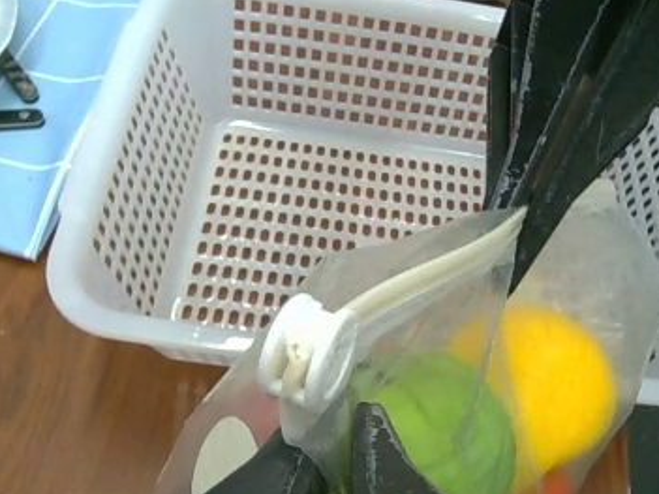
Report the distance the green fruit @ (453,425) lies ahead of the fingertips along the gripper's heading. Use centimetres. Tell me briefly. Answer: 2.9 centimeters forward.
Need the left-right offset of the green fruit @ (453,425) wrt the fingertips. Use centimetres. Tell me briefly. Answer: Around 2.8 centimeters right.
